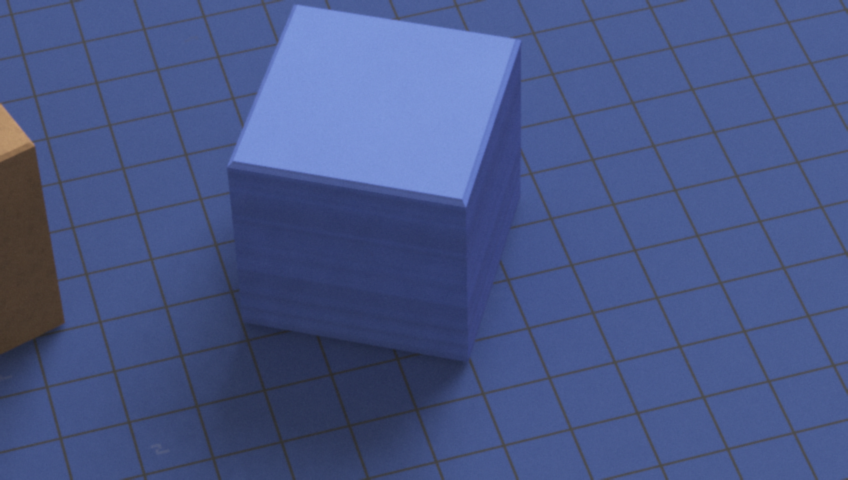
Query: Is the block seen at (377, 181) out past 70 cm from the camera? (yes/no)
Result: No.
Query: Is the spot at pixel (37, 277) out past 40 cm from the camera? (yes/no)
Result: Yes.
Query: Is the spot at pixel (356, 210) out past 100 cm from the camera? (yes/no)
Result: No.
